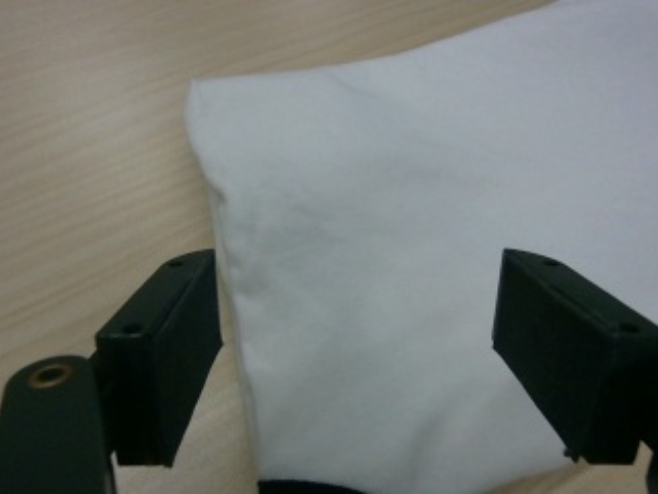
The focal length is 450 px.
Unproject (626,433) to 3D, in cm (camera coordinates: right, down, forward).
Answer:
(4.7, 2.9, 7.0)

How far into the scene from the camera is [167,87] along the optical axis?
8.83 inches

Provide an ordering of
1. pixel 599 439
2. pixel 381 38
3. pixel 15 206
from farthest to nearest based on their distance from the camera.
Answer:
pixel 381 38 > pixel 15 206 > pixel 599 439

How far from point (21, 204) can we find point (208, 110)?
3.54 inches

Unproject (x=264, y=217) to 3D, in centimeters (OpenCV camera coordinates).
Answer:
(-2.6, -1.2, 17.7)

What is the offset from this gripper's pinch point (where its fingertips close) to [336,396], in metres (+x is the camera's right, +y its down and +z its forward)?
(-0.006, 0.039, 0.025)

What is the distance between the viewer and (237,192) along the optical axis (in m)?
0.184

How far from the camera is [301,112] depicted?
21.3 cm

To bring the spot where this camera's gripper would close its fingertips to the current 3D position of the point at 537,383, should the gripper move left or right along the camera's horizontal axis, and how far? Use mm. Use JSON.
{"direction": "right", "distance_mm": 31}

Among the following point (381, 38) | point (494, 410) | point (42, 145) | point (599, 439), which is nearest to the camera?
point (599, 439)

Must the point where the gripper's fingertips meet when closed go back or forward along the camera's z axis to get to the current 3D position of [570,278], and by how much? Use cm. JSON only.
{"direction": "back", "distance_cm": 2.9}

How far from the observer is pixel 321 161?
19.4cm

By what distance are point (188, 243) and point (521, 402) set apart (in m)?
0.128

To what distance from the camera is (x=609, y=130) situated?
0.683ft

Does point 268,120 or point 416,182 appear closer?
point 416,182

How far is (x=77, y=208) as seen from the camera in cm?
17.9

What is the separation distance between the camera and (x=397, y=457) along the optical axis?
0.425 ft

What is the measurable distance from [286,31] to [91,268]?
0.172m

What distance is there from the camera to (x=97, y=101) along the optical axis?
217 millimetres

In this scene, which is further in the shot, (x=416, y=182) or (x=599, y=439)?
(x=416, y=182)

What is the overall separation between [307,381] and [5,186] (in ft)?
0.502

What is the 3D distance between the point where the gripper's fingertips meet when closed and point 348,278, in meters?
0.047

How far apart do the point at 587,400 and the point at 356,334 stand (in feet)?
0.278

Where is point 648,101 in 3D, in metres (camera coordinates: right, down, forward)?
(0.156, -0.071, 0.219)

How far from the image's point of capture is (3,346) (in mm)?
146

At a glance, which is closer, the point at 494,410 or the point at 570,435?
the point at 570,435
